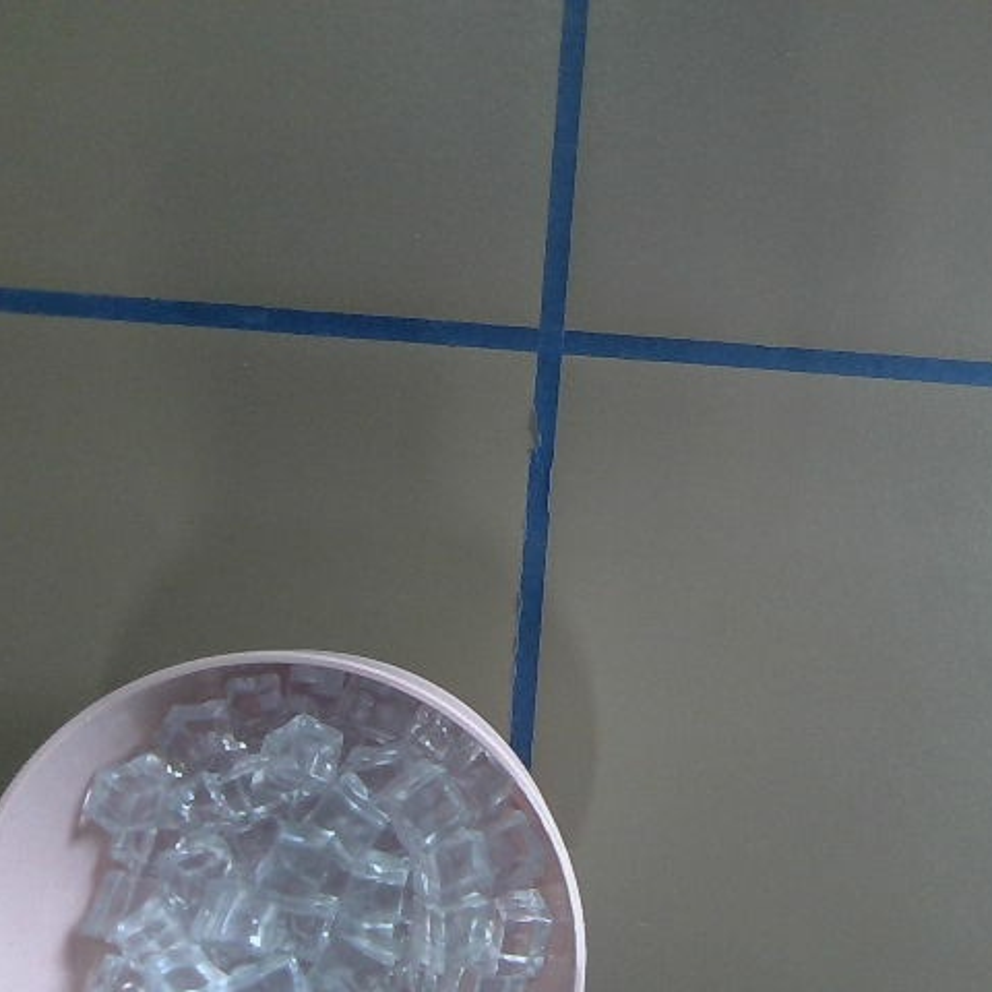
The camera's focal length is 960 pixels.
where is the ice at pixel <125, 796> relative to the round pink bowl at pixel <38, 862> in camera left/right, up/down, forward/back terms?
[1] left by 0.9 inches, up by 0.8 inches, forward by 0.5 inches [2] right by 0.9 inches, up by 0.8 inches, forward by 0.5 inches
[2] right by 0.9 inches, up by 0.8 inches, forward by 0.5 inches

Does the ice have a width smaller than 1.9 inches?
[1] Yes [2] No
[1] Yes

